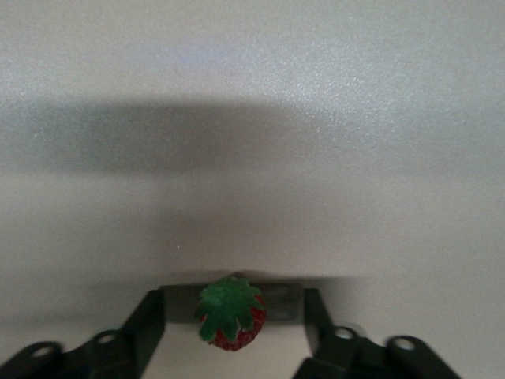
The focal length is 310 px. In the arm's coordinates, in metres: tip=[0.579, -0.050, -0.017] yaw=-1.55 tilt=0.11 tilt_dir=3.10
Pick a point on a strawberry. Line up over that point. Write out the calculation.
Strawberry: at (230, 312)
Going straight down, the gripper lands at: (234, 301)
Offset right in the image ≈ 0.000 m
Offset up in the image ≈ 0.014 m, after correcting for the viewing angle (in raw pixels, the point is below the landing spot)
Image right, in the arm's axes = (cos(yaw), sin(yaw)) = (cos(-1.55), sin(-1.55)) = (0.021, -1.000)
Image up, in the arm's axes = (-sin(yaw), cos(yaw)) = (1.000, 0.021)
Move = offset right × image right + offset up × image up = 0.000 × (0.021, -1.000) + 0.014 × (1.000, 0.021) = (0.014, 0.000) m
New position = tip + move = (0.579, -0.050) + (0.014, 0.000) = (0.593, -0.050) m
Length of the move = √(0.014² + 0.000²) = 0.014 m
Lined up already (within 0.02 m)? 0.014 < 0.02, so yes
